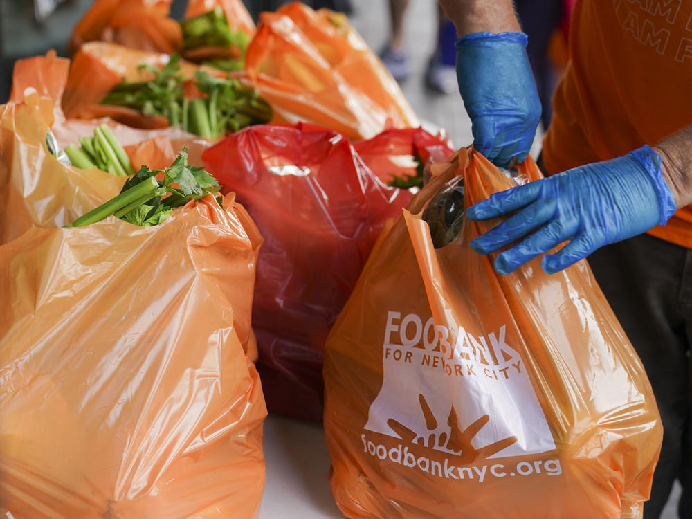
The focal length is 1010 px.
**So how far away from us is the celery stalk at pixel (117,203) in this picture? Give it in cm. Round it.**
99 centimeters

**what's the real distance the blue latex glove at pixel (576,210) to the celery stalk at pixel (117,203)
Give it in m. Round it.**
0.45 meters

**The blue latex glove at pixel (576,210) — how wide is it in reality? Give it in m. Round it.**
0.08 meters

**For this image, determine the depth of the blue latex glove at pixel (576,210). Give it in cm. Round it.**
98 centimeters

